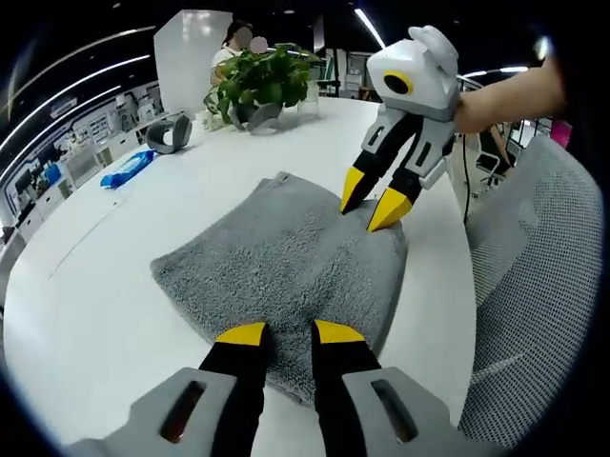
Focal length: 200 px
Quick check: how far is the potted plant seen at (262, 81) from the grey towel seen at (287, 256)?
568 mm.
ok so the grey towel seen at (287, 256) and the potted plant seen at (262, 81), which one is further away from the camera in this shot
The potted plant.
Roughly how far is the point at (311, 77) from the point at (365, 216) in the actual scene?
655 mm.
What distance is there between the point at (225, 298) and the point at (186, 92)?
3447 mm.
